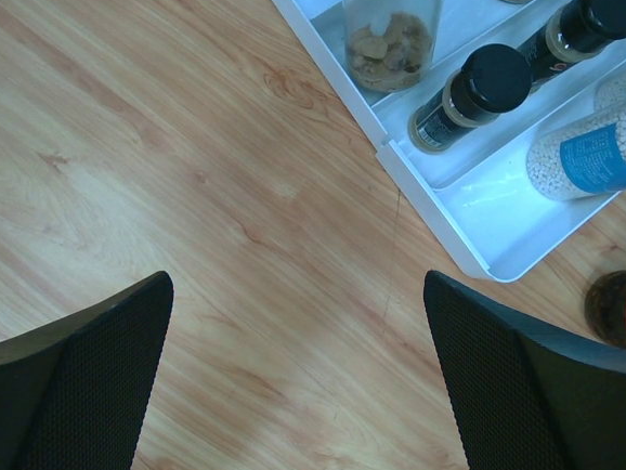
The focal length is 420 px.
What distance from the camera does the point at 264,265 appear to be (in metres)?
0.327

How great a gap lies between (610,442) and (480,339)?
4.2 cm

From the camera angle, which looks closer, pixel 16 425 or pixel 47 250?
pixel 16 425

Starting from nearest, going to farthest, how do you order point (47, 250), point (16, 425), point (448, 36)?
point (16, 425) < point (47, 250) < point (448, 36)

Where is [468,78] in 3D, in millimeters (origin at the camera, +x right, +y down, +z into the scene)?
(89, -90, 240)

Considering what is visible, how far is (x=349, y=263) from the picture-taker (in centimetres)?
33.5

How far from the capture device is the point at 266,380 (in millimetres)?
322

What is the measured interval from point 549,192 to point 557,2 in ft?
0.556

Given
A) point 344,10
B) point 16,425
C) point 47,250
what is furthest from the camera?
point 47,250

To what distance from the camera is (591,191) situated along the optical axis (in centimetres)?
30.6

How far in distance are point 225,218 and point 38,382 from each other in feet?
0.840

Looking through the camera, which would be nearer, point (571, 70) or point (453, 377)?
point (453, 377)

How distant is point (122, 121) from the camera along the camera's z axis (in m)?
0.320

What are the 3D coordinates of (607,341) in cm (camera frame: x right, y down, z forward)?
(23.4, 8.5, 33.9)

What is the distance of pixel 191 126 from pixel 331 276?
0.533 feet

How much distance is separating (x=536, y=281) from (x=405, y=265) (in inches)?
4.45

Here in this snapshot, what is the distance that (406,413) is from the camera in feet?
1.094

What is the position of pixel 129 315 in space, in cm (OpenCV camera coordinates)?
(-4.9, 2.1, 11.0)

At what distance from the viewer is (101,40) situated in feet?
1.052

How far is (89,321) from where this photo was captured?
0.096 meters

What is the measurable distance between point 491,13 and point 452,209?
174 millimetres

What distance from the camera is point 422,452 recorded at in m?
0.333

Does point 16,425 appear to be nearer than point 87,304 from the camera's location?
Yes
